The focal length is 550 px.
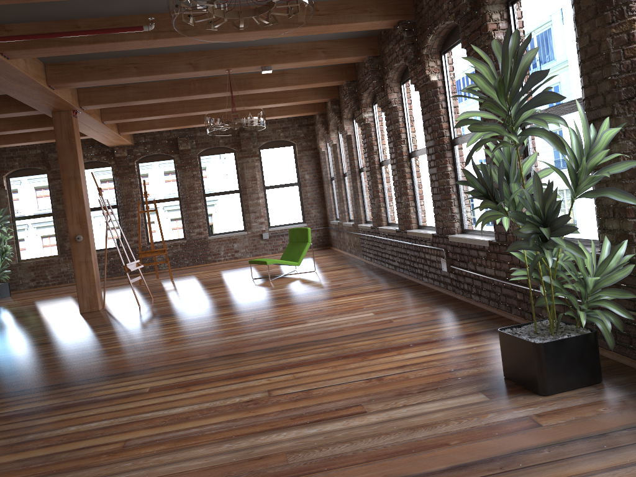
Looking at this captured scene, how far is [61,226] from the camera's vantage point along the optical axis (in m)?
12.9

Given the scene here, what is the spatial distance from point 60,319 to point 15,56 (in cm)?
403

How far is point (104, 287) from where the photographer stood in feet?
28.2

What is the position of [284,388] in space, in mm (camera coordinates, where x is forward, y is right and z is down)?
(3823, -235, 1219)

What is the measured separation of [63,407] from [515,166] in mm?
3624

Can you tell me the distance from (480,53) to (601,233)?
146 centimetres

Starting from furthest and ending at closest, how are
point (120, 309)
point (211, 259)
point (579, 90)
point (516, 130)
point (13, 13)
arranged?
point (211, 259) > point (120, 309) > point (13, 13) > point (579, 90) > point (516, 130)

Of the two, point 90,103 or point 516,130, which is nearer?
point 516,130

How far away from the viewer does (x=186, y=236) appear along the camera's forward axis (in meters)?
13.4

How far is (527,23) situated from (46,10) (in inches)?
173

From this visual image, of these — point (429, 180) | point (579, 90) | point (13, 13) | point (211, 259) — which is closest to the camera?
point (579, 90)

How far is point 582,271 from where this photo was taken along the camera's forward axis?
320 centimetres

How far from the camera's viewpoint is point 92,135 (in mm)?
10920

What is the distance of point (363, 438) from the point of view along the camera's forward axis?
2891mm

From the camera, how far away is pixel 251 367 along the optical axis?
4.41 meters

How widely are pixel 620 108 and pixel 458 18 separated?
2.03m

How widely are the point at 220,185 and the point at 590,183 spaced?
11296 millimetres

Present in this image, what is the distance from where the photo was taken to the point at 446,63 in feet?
19.7

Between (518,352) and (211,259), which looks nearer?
(518,352)

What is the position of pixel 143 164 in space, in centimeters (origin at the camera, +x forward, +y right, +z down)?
(1335, -423, -117)

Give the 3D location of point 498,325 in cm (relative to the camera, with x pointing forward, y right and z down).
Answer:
(473, 155, 96)

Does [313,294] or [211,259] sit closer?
[313,294]

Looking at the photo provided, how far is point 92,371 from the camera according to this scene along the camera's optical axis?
194 inches
